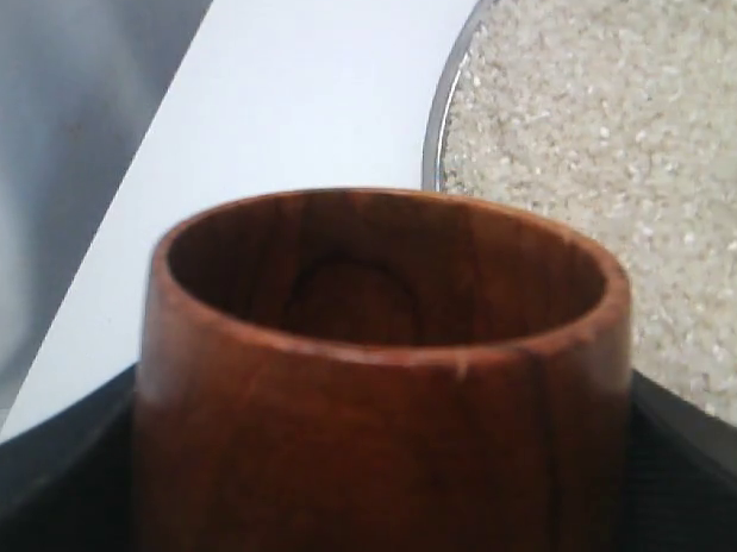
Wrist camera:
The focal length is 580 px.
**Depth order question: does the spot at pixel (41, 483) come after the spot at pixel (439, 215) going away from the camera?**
No.

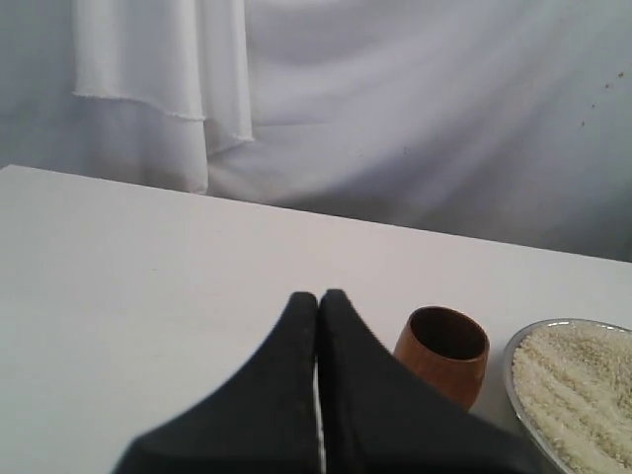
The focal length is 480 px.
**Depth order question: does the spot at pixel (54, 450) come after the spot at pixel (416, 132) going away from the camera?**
No.

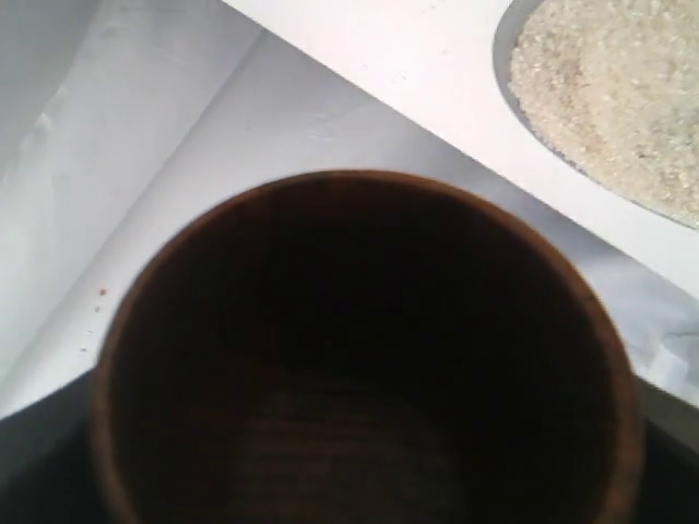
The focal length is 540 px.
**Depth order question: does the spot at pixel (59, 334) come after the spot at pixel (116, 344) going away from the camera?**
Yes.

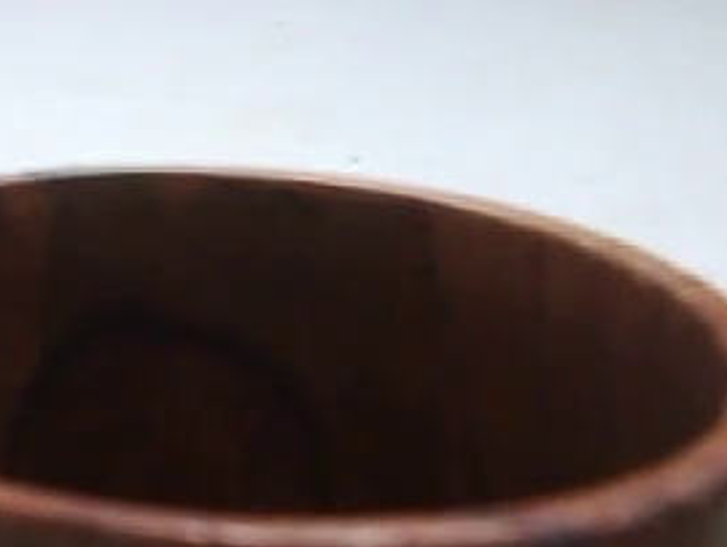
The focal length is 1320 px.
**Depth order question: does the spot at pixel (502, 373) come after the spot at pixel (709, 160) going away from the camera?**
No.

